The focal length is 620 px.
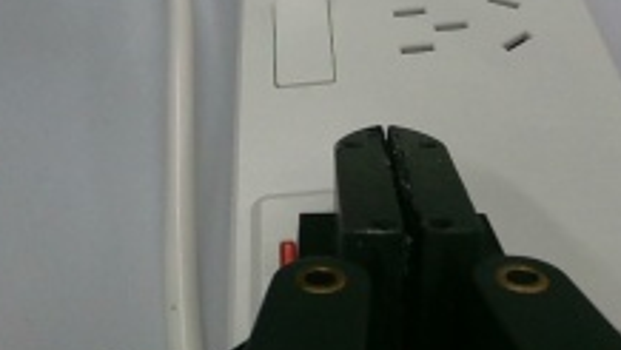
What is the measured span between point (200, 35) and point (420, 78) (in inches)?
3.14

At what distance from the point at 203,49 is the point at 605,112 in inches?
4.41

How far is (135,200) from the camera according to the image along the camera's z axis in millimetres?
155

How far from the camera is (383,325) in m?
0.077

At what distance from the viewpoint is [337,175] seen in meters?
0.089

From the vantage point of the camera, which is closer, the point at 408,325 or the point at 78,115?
the point at 408,325

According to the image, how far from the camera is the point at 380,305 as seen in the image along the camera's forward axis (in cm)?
7.7

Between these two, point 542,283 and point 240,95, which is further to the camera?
point 240,95

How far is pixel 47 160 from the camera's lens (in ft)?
0.540

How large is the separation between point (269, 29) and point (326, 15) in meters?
0.014

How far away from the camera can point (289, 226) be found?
115 millimetres

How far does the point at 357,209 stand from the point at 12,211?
111 mm

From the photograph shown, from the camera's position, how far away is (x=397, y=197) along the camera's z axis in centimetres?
8.4

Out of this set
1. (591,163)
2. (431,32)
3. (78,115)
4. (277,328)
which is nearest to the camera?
(277,328)

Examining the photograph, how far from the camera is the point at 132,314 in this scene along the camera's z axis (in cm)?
13.8

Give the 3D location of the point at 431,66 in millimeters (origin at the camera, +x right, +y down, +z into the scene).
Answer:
(27, -24, 137)

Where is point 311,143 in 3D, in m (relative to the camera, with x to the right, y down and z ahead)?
(0.000, -0.007, 0.128)

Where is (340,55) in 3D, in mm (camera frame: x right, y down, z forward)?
(7, -28, 141)

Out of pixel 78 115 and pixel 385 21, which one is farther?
pixel 78 115

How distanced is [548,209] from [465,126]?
0.024 m

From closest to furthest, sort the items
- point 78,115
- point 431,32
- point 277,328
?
point 277,328 < point 431,32 < point 78,115

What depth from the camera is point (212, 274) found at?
14.1cm

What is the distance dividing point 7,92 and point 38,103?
0.012 metres
